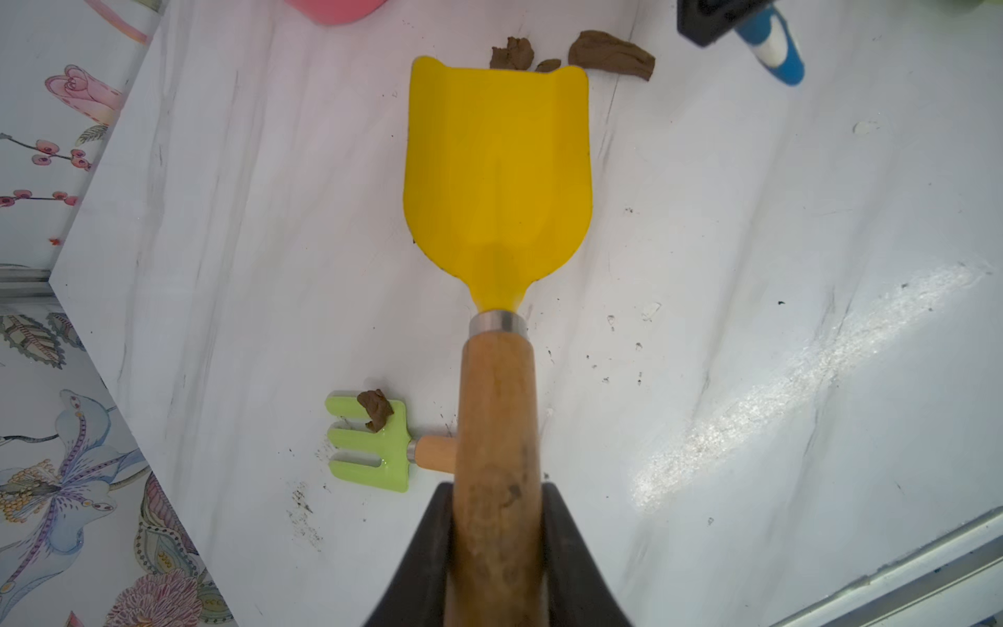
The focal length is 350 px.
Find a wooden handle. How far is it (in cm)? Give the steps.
Location: (496, 488)
Edges: (455, 479), (539, 479)
Span in the image = 539 - 455 = 84 px
Physical span ≈ 1.9 cm
Distance = focal length × physical span / span in the image = 350 × 1.9 / 84 = 7.9 cm
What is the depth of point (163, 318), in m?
0.39
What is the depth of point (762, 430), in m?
0.21
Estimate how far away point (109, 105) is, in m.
0.42
